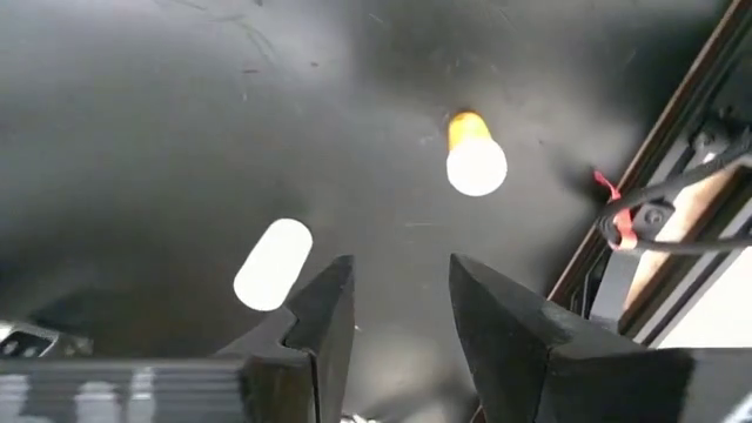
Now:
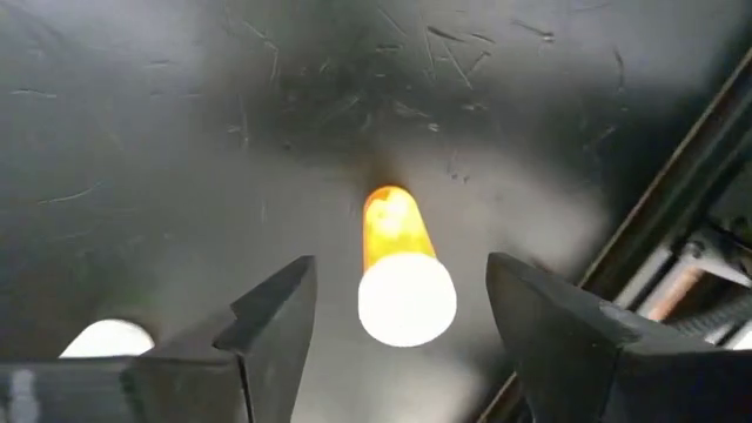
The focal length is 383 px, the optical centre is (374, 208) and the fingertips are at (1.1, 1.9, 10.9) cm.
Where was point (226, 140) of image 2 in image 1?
[359, 95]
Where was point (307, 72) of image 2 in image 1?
[408, 39]
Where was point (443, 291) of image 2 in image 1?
[496, 160]
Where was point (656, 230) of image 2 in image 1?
[676, 129]
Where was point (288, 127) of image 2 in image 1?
[397, 80]
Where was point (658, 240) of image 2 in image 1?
[677, 135]
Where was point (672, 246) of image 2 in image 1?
[689, 139]
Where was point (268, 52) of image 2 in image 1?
[385, 31]
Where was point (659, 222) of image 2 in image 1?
[680, 122]
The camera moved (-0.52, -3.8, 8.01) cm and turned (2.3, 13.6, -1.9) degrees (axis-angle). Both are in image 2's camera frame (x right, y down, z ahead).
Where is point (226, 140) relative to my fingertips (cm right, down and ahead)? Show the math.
Match in image 1: (359, 95)
Lens distortion: small
Without the rotation = (359, 95) rotated by (-2.3, -13.6, 1.9) degrees = (270, 106)
Disparity in x = 270 - 226 = 44 px
Pixels from centre = 270 - 374 = -104 px
Depth = (focal length · move right - pixels from centre · move ahead) / disparity = (383 · (-0.52) - (-104) · 8.01) / 44 = (-199.16 - (-833.04)) / 44 = 633.88 / 44 = 14.4 cm
Right of the camera = (x - centre x) · depth / focal length = (226 - 374) · 14.4 / 383 = -5.6 cm
Down from the camera = (y - centre y) · depth / focal length = (140 - 208) · 14.4 / 383 = -2.6 cm
Offset = (right, down, depth) - fingertips = (-5.6, -2.6, 14.4) - (1.1, 1.9, 10.9) = (-6.7, -4.5, 3.5) cm
Between the fingers? no
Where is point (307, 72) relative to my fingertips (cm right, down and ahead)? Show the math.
Match in image 1: (408, 39)
Lens distortion: small
Without the rotation = (408, 39) rotated by (-2.3, -13.6, 1.9) degrees = (322, 56)
Disparity in y = 56 - 72 = -16 px
Pixels from centre = 56 - 208 = -152 px
Depth = (focal length · move down - pixels from centre · move ahead) / disparity = (383 · (-3.8) - (-152) · 8.01) / (-16) = (-1455.4 - (-1217.52)) / (-16) = -237.88 / (-16) = 14.9 cm
Right of the camera = (x - centre x) · depth / focal length = (307 - 374) · 14.9 / 383 = -2.6 cm
Down from the camera = (y - centre y) · depth / focal length = (72 - 208) · 14.9 / 383 = -5.3 cm
Offset = (right, down, depth) - fingertips = (-2.6, -5.3, 14.9) - (1.1, 1.9, 10.9) = (-3.7, -7.2, 4.0) cm
Between the fingers? no
